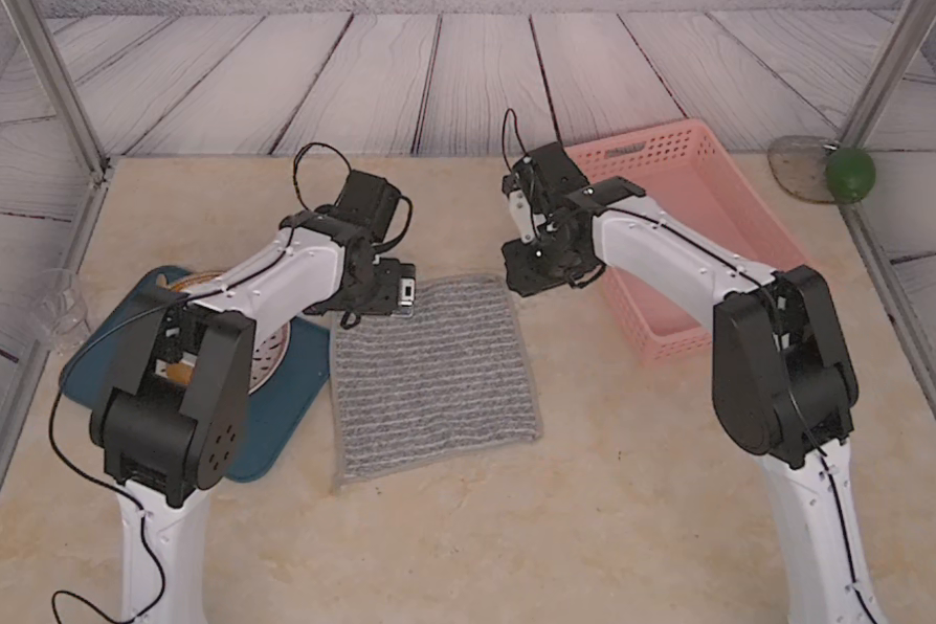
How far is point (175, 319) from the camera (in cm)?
58.2
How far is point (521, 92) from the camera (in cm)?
117.7
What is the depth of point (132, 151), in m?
1.268
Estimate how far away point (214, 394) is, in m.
0.538
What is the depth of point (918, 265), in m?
1.108
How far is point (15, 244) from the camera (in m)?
1.049
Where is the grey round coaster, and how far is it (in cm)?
(802, 164), 122.9 cm
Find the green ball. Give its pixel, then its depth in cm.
(851, 174), 116.4 cm
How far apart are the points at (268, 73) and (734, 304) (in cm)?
77.7
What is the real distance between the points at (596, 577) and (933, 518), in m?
0.387
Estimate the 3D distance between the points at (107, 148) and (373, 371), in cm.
60.3
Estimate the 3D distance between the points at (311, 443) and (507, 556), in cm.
25.9
